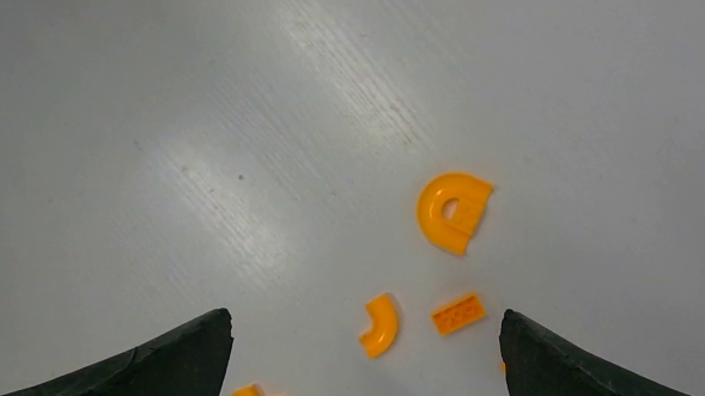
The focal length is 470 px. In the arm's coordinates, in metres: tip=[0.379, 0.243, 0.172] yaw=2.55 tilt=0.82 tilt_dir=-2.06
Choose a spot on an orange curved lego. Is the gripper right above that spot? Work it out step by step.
Orange curved lego: at (451, 232)
Going straight down, the gripper lands at: (401, 276)
Gap right in the picture ≈ 0.032 m
Gap up in the picture ≈ 0.028 m
Picture right, in the arm's axes = (cos(yaw), sin(yaw)) = (cos(2.55), sin(2.55)) = (-0.830, 0.558)
Picture up, in the arm's axes = (-sin(yaw), cos(yaw)) = (-0.558, -0.830)
Move = gap right × picture right + gap up × picture up = 0.032 × (-0.830, 0.558) + 0.028 × (-0.558, -0.830) = (-0.042, -0.005) m
Goal = tip + move = (0.379, 0.243) + (-0.042, -0.005) = (0.337, 0.238) m
Distance to move = √((-0.042)² + (-0.005)²) = 0.042 m
Lined up (within 0.02 m)? 0.042 ≥ 0.02, so no
